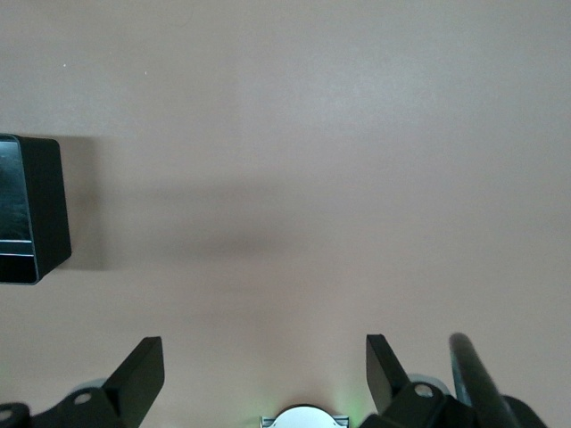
how much deeper in the frame is the surface at (218,262) than the box at (36,209)

Close to 117 mm.

The surface at (302,17) is how far from the camera?

It's roughly 545 mm from the lens.

depth from camera for the surface at (159,275)

Roughly 660 mm from the viewpoint.

